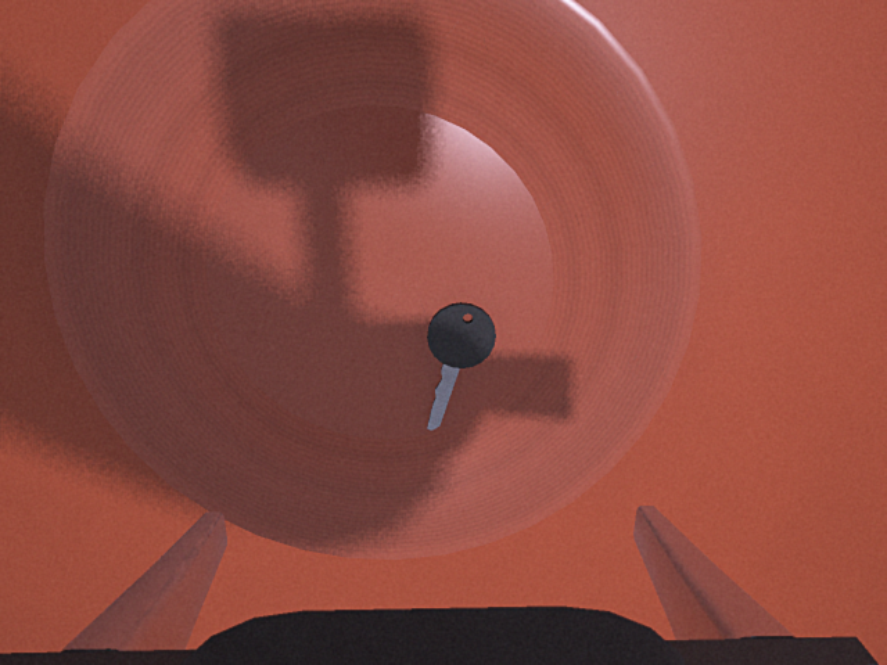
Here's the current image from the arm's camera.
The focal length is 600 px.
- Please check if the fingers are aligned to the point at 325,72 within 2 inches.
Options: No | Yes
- No
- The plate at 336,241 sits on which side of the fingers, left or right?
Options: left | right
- left
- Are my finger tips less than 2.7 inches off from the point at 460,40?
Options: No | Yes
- No
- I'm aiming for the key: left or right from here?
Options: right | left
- right
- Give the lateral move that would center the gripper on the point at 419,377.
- Left: 0.2 inches
